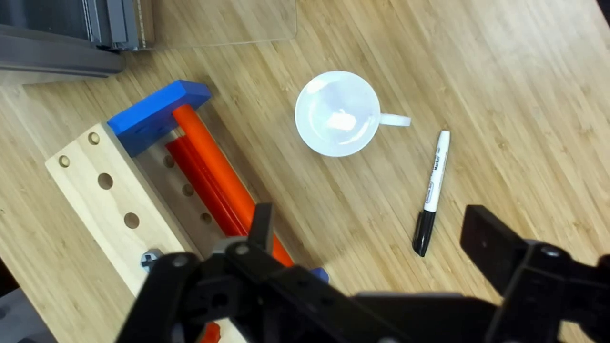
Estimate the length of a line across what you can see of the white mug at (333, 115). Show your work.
Real span ≈ 7.2 cm
Endpoints: (299, 133), (375, 94)
Apparent span = √((375 − 299)² + (133 − 94)²) = 85 px
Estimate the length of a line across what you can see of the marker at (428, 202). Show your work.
Real span ≈ 13.8 cm
Endpoints: (418, 254), (444, 130)
Apparent span = √((444 − 418)² + (254 − 130)²) = 127 px
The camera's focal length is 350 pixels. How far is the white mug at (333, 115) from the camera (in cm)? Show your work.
Depth = focal length × real span / apparent span = 350 × 7.2 / 85 = 29.6 cm
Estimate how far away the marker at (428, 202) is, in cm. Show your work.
Depth = focal length × real span / apparent span = 350 × 13.8 / 127 = 38.0 cm
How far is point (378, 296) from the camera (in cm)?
9.5
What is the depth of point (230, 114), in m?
0.39
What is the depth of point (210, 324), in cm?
30.2
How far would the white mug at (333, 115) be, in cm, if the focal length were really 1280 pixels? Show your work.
Depth = focal length × real span / apparent span = 1280 × 7.2 / 85 = 108.4 cm
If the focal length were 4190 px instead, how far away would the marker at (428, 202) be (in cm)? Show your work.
Depth = focal length × real span / apparent span = 4190 × 13.8 / 127 = 455.3 cm
